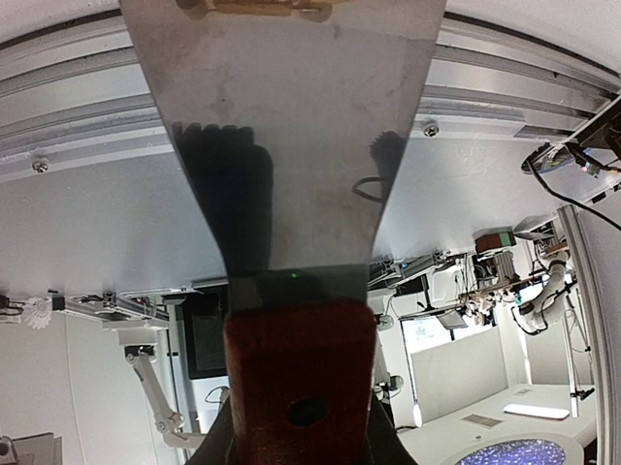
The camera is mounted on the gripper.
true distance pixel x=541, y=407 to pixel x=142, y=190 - 5.055 meters
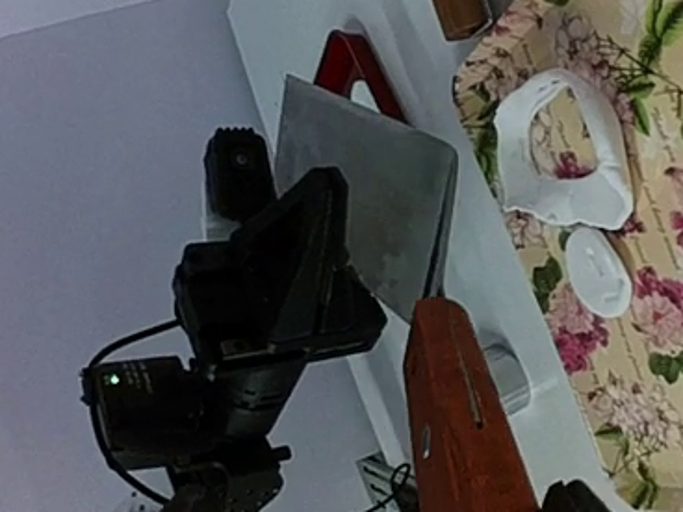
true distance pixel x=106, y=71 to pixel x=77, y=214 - 0.216 meters
